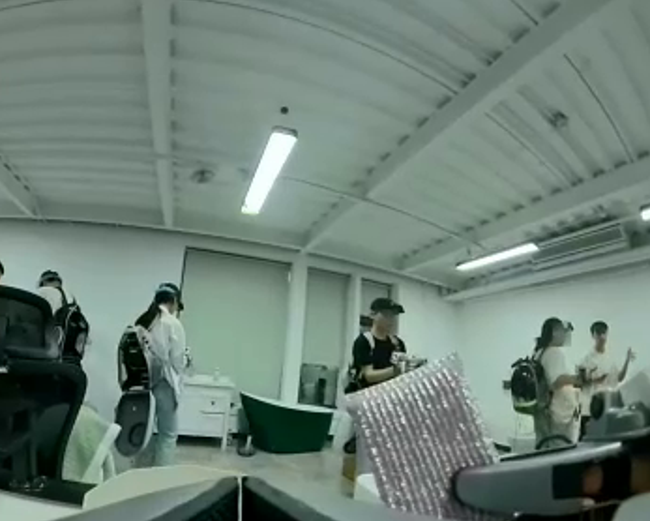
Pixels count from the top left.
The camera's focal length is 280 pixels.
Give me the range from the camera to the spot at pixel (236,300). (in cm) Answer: ~373.1 cm
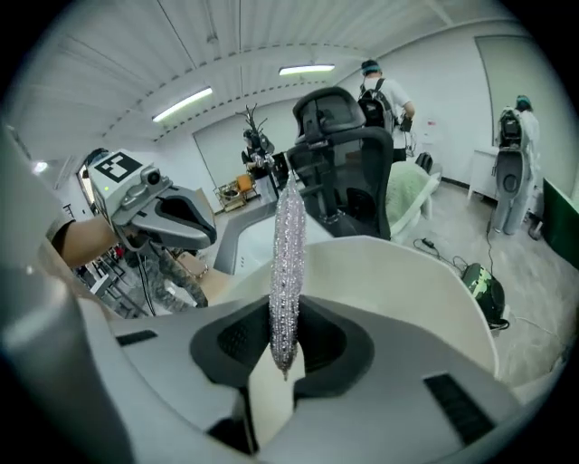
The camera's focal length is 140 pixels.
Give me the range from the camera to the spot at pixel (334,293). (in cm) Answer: ~21.6 cm
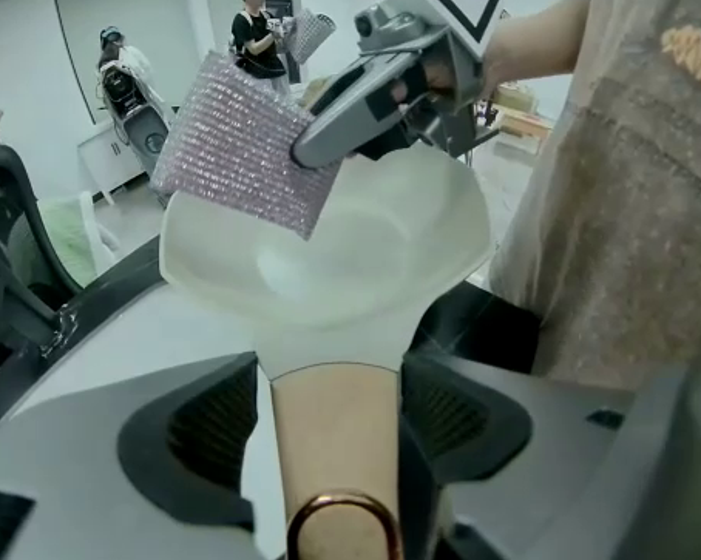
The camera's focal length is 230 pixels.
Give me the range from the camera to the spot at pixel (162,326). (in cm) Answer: ~22.1 cm
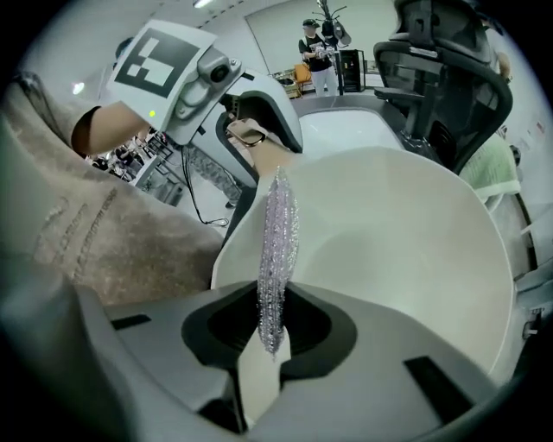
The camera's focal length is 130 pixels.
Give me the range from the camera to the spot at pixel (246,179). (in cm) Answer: ~14.1 cm
